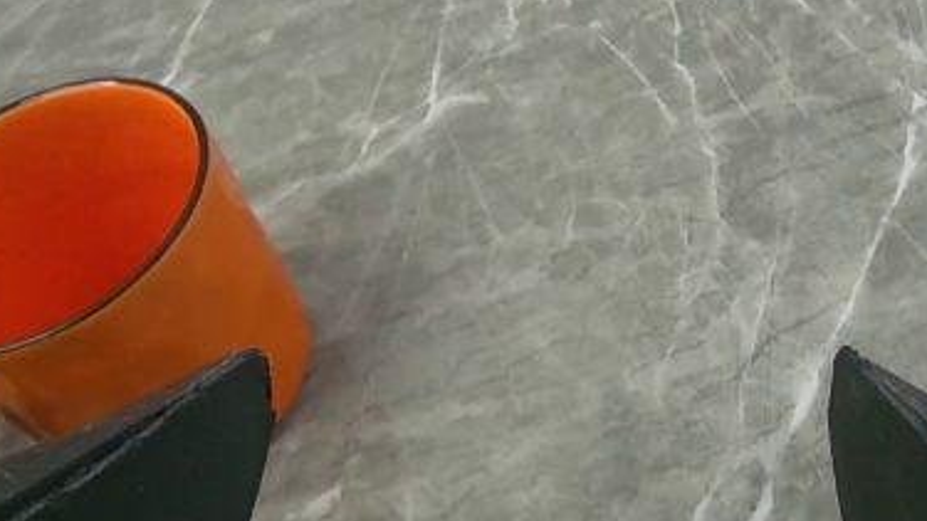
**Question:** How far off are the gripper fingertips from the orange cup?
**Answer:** 20.1 centimetres.

